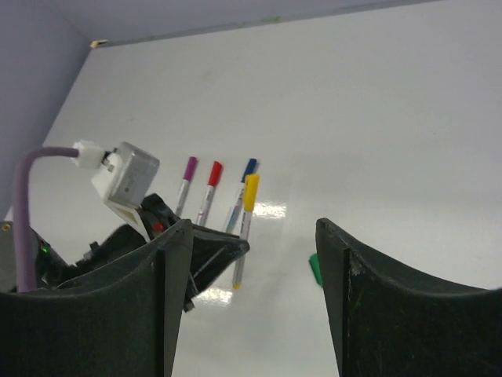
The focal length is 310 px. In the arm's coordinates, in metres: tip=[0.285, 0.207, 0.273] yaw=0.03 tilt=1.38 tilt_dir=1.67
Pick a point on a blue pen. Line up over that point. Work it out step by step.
Blue pen: at (234, 212)
Where the gripper would land: (329, 299)
Gap right in the image ≈ -0.121 m
Gap up in the image ≈ 0.125 m
Image right, in the arm's axes = (cos(yaw), sin(yaw)) = (cos(0.03), sin(0.03)) = (1.000, 0.030)
Image up, in the arm's axes = (-sin(yaw), cos(yaw)) = (-0.030, 1.000)
Move = gap right * image right + gap up * image up = -0.121 * (1.000, 0.030) + 0.125 * (-0.030, 1.000) = (-0.125, 0.121) m
New position = tip + move = (0.285, 0.207) + (-0.125, 0.121) = (0.160, 0.328) m
Distance to move = sqrt((-0.125)^2 + 0.121^2) = 0.174 m
Lined up to begin with (within 0.02 m)? 0.174 >= 0.02, so no
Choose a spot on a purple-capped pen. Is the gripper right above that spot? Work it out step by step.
Purple-capped pen: at (192, 161)
Where the gripper would land: (329, 299)
Gap right in the image ≈ -0.194 m
Gap up in the image ≈ 0.223 m
Image right, in the arm's axes = (cos(yaw), sin(yaw)) = (cos(0.03), sin(0.03)) = (1.000, 0.030)
Image up, in the arm's axes = (-sin(yaw), cos(yaw)) = (-0.030, 1.000)
Move = gap right * image right + gap up * image up = -0.194 * (1.000, 0.030) + 0.223 * (-0.030, 1.000) = (-0.201, 0.217) m
New position = tip + move = (0.285, 0.207) + (-0.201, 0.217) = (0.084, 0.424) m
Distance to move = sqrt((-0.201)^2 + 0.217^2) = 0.296 m
Lined up (within 0.02 m)? 0.296 >= 0.02, so no
